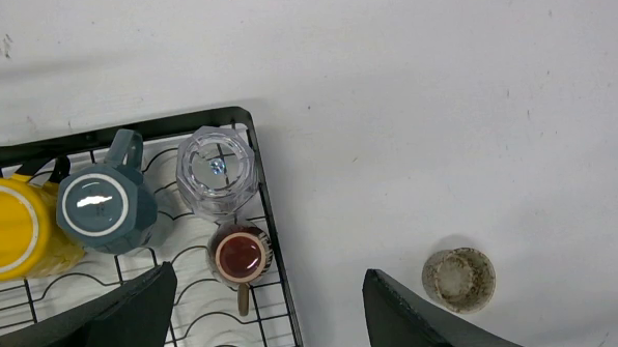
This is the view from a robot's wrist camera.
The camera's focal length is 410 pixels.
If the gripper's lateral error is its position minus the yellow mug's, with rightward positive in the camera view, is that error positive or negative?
Positive
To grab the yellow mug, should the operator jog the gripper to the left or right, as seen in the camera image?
Left
